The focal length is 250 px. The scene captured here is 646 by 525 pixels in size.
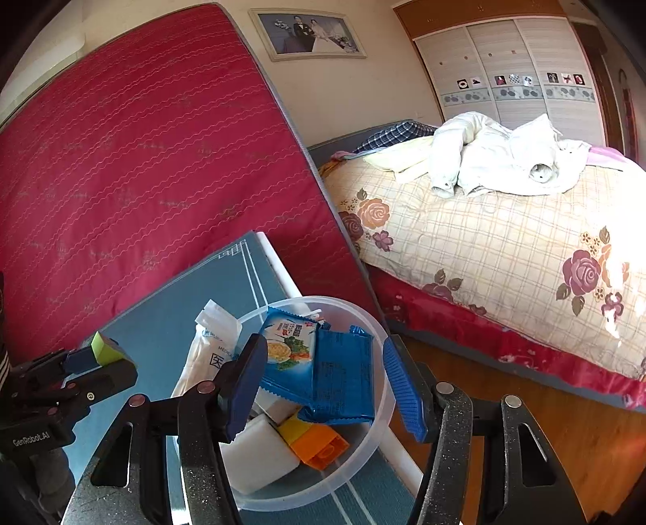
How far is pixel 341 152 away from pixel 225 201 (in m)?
0.813

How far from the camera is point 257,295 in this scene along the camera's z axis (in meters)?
0.399

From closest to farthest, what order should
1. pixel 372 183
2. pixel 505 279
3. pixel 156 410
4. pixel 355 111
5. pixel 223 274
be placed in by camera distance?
pixel 156 410
pixel 223 274
pixel 505 279
pixel 372 183
pixel 355 111

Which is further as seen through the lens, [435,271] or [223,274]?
[435,271]

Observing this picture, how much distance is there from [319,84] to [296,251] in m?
1.623

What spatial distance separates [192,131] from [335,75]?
5.350ft

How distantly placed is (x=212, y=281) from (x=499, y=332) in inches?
32.38

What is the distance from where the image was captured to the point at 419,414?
2.70 inches

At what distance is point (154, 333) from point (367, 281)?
2.349ft

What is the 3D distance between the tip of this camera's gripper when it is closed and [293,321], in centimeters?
8.4

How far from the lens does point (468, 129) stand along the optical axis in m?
0.709

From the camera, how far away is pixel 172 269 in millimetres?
678

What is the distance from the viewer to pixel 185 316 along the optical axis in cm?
42.9

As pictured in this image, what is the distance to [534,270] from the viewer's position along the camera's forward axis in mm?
520

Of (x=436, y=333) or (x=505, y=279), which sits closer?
(x=505, y=279)

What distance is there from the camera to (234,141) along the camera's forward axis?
0.703 metres

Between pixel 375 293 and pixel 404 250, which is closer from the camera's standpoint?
pixel 404 250

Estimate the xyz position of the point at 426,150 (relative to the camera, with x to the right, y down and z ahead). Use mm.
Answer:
(406, -486, 831)

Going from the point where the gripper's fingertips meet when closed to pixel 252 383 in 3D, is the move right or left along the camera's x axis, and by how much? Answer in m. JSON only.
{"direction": "left", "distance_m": 0.031}

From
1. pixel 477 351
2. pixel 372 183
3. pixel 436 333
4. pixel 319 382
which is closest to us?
pixel 319 382

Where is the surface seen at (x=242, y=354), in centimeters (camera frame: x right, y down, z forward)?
(-3.5, 3.5, 10.1)

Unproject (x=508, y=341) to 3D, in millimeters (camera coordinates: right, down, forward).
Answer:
(581, 209, 607)

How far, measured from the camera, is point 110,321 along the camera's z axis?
590 millimetres

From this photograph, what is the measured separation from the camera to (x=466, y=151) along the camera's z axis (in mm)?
692

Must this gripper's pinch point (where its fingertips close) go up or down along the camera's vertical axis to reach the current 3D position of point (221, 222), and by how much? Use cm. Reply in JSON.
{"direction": "up", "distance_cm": 19.6}

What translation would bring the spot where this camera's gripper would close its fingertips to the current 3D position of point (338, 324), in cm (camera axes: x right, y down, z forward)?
(1.5, 1.5, 12.7)

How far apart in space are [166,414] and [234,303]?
352 millimetres
